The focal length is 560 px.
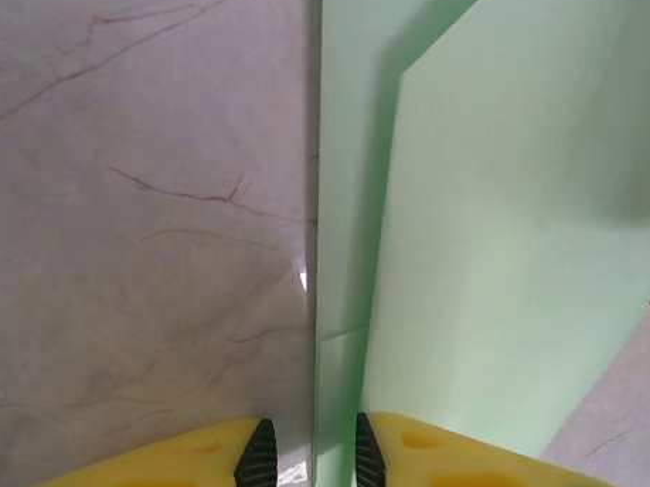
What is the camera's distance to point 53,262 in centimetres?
6.7

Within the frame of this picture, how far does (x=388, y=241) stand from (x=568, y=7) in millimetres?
51

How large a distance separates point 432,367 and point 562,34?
0.064 meters

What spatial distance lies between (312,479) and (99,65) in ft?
0.254

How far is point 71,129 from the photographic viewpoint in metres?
0.064

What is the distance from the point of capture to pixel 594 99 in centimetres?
10.6

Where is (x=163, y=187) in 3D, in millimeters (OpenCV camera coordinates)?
(-21, -7, 71)

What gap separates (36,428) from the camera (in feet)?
0.238

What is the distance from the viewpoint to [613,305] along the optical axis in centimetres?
13.0

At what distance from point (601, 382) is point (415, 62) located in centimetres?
10.0

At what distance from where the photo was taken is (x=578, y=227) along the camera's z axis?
0.115 m

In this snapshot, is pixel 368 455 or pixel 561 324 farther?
pixel 561 324

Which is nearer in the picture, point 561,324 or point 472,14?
point 472,14

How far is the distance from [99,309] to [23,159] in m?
0.021

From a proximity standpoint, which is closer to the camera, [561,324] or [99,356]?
[99,356]

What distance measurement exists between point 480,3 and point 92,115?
0.197ft

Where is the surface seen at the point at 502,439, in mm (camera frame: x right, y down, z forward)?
(39, 43, 125)

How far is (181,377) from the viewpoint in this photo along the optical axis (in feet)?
0.266

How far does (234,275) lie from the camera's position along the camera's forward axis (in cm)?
8.0

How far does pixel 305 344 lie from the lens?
0.090 m

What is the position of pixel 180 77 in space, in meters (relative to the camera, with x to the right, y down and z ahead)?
(-0.018, -0.021, 0.068)
